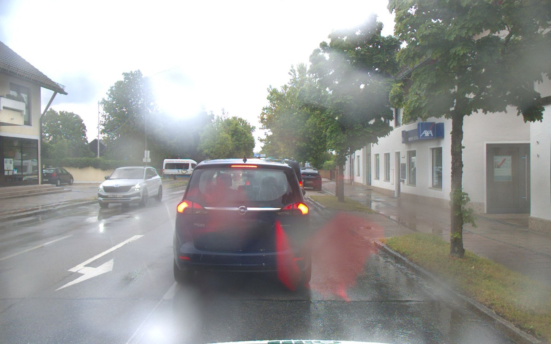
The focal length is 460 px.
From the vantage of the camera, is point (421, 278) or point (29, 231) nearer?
point (421, 278)

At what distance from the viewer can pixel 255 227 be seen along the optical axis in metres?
5.43

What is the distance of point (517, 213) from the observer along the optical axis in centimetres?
1544

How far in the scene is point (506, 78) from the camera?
657cm

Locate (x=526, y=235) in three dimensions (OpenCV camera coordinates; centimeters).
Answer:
(560, 143, 1054)

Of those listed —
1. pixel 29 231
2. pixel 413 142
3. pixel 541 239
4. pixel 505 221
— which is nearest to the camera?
pixel 541 239

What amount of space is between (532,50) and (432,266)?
10.8 feet

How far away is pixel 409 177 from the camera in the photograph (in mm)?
23166

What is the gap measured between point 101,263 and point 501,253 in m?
6.94

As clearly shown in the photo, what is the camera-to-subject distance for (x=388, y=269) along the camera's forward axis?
23.7 feet

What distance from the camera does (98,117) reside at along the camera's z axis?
42.1 meters

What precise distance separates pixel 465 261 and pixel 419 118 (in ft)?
8.06

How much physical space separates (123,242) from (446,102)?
6592 mm

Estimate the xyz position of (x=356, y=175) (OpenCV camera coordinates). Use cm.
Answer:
(653, 48, 3943)

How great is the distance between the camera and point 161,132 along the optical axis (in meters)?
47.2

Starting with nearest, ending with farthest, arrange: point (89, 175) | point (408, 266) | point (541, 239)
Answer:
point (408, 266), point (541, 239), point (89, 175)

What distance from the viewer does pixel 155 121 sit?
162ft

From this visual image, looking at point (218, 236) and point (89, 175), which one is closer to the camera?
point (218, 236)

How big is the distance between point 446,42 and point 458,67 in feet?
2.71

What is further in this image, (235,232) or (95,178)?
(95,178)

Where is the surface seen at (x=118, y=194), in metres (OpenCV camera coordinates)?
(-6.53, 0.96, 18.71)

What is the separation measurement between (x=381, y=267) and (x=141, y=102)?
145ft

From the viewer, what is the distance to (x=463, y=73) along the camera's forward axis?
728cm
